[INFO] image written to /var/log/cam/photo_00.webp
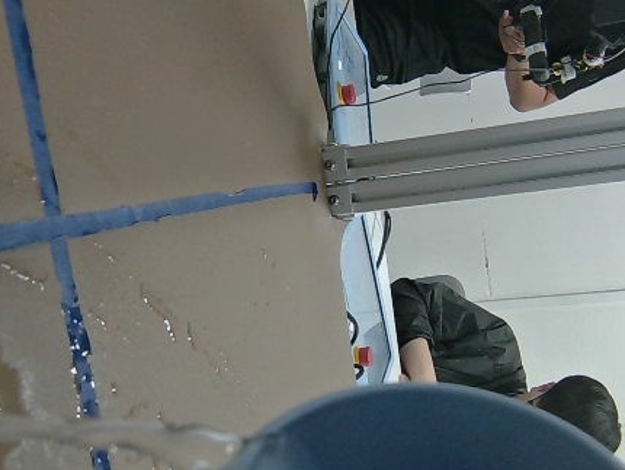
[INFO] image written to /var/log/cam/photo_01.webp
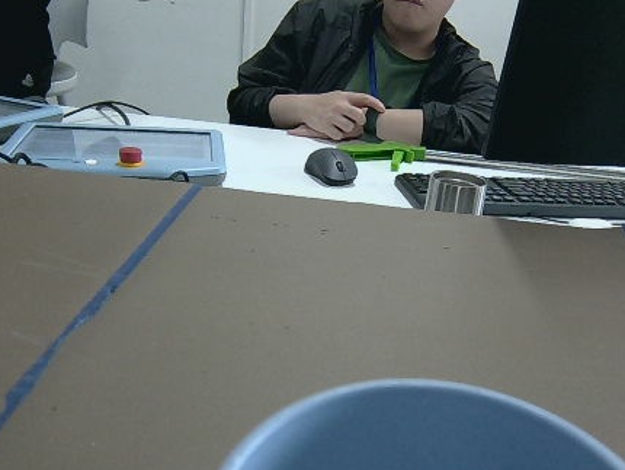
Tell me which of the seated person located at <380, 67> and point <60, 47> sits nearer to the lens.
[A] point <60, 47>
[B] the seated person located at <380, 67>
B
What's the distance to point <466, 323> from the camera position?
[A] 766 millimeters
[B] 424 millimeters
B
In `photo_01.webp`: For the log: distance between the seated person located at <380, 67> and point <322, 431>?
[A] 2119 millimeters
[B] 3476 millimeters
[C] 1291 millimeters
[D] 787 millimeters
C
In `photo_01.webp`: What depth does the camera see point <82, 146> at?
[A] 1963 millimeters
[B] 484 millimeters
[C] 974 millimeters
C
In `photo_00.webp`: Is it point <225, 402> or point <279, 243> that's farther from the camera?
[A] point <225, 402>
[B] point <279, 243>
B
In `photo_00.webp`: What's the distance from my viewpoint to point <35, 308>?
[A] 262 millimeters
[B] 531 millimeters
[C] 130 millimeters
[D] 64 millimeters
A
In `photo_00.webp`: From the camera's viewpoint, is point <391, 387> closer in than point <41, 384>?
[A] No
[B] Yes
B
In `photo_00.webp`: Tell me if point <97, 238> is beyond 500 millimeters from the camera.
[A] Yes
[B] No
B
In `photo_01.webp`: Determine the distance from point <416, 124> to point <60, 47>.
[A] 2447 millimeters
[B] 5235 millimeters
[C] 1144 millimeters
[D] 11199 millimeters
C
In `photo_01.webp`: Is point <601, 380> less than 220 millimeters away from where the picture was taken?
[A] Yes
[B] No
B
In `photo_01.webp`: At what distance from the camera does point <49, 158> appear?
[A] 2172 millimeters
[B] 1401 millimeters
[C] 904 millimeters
C
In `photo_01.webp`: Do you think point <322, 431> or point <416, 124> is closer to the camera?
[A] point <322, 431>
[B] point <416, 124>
A
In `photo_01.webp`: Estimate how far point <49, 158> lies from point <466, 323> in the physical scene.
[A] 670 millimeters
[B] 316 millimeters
A
